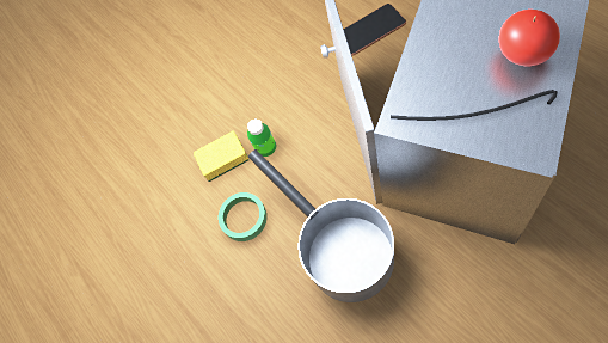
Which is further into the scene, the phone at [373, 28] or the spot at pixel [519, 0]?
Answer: the phone at [373, 28]
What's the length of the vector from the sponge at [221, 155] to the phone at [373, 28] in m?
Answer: ~0.47m
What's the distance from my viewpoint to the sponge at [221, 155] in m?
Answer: ~1.16m
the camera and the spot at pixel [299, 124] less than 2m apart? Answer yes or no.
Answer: yes
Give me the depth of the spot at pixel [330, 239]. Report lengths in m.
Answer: ~1.08m
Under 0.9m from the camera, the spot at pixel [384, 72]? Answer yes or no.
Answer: no
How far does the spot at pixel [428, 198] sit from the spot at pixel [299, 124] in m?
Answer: ~0.36m
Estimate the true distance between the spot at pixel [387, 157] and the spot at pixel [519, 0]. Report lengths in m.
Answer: ~0.33m
